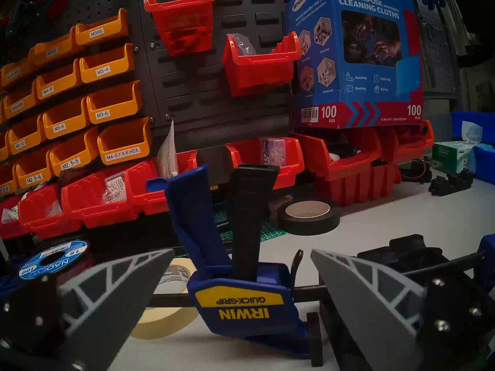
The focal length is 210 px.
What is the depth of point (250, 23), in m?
0.399
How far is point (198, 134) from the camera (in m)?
0.459
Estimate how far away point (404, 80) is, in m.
0.276
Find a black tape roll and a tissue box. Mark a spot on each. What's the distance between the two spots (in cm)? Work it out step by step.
Black tape roll: at (313, 216), depth: about 34.3 cm
Tissue box: at (443, 160), depth: about 47.6 cm
Offset across the image: about 44.7 cm
Depth offset = 47.6 - 34.3 = 13.3 cm
Distance = sqrt(offset across the image^2 + depth offset^2) = sqrt(44.7^2 + 13.3^2) = 46.6 cm
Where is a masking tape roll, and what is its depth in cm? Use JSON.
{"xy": [157, 323], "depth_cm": 18.9}
